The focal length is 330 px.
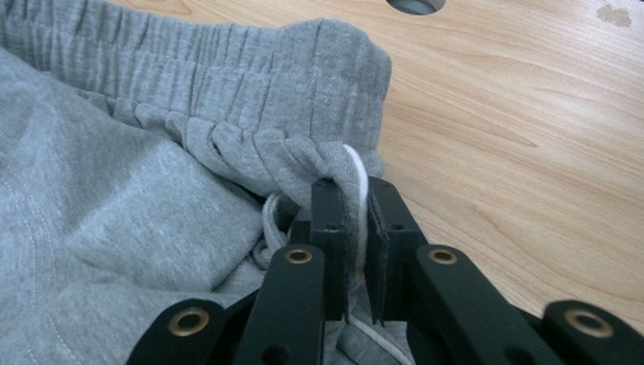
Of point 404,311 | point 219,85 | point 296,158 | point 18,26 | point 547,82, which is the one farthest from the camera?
point 547,82

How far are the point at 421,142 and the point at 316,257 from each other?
14.7cm

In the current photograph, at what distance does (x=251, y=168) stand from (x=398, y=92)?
12.5 cm

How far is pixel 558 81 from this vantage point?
0.730ft

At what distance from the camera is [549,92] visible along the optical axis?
0.218 metres

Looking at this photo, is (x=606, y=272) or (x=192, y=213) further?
(x=606, y=272)

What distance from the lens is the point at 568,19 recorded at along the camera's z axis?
25.1cm

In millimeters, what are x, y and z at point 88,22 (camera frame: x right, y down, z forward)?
(-122, -84, 171)

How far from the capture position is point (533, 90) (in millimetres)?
218

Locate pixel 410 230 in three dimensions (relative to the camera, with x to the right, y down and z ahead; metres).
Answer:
(0.021, 0.011, 0.076)

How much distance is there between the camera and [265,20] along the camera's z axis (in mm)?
236

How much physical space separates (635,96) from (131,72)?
12.30 inches

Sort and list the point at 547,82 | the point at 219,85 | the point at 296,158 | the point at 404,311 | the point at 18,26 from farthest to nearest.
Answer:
the point at 547,82 > the point at 18,26 > the point at 219,85 > the point at 296,158 > the point at 404,311

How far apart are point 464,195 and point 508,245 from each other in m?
0.034

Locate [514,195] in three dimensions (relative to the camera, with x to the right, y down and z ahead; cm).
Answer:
(10.8, 0.7, 18.4)

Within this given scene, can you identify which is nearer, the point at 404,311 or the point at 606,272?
the point at 404,311

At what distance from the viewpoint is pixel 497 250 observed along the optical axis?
0.170 meters

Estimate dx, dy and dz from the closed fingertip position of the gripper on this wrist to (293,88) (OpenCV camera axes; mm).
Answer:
(-20, -43, 18)

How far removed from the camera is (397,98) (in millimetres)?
211

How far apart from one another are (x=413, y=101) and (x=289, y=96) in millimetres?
108

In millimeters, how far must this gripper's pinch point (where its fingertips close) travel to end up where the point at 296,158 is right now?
25

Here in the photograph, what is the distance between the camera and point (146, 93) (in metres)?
0.168

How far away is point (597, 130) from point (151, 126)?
0.263 meters

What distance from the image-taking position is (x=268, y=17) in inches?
9.36

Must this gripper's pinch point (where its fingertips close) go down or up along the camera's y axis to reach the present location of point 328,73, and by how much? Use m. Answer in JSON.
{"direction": "up", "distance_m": 0.047}

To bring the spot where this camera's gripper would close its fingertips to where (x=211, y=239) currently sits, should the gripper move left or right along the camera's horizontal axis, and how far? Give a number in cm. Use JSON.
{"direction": "left", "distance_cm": 5.0}

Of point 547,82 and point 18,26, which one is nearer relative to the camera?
point 18,26
